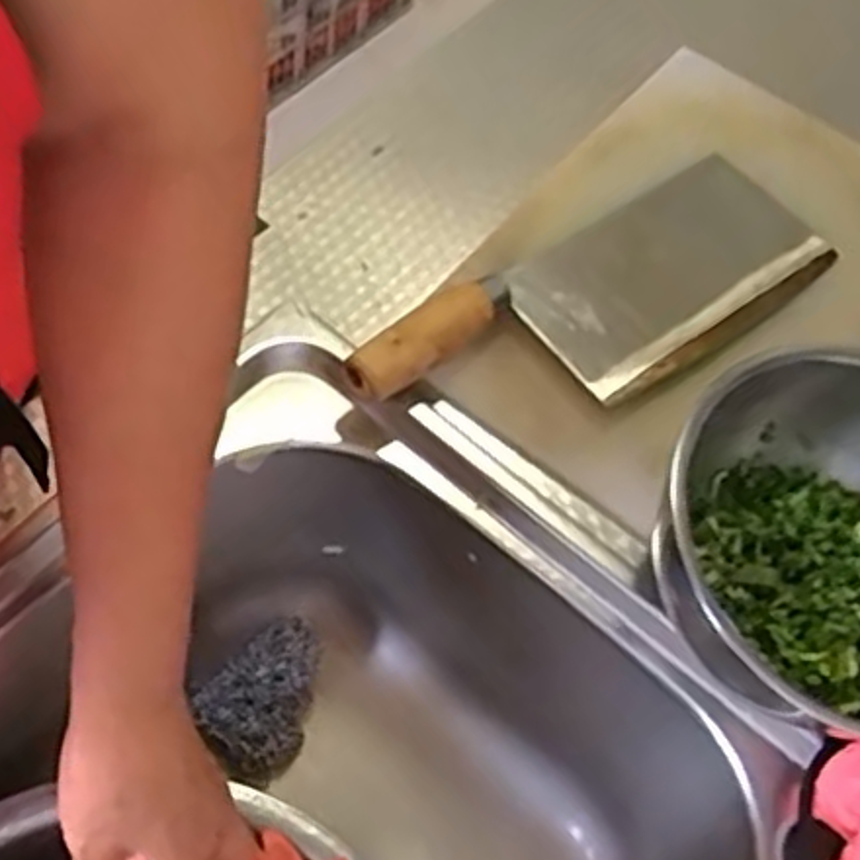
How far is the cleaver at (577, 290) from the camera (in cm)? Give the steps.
Endpoints: (372, 397), (776, 198)
Real span ~ 22.8 cm
Span in the image = sqrt((776 - 372)**2 + (397 - 198)**2) = 450 px
Focal length ~ 1090 px
Distance = focal length * real span / span in the image = 1090 * 22.8 / 450 = 55.2 cm
